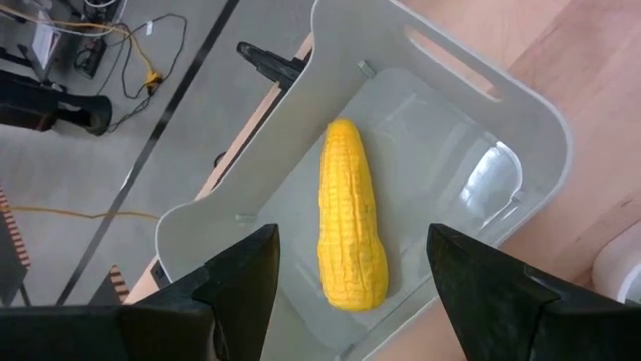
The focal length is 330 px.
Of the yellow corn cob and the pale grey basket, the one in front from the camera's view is the pale grey basket.
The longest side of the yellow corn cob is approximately 12.3 centimetres.
